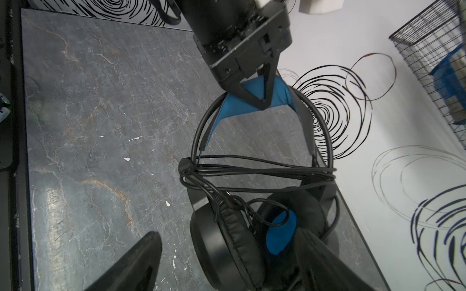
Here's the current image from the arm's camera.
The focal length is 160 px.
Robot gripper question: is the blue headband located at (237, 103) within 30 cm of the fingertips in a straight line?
Yes
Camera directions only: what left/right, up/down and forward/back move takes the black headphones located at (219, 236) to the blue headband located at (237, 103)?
Right 1.9 cm, up 13.0 cm and forward 3.0 cm
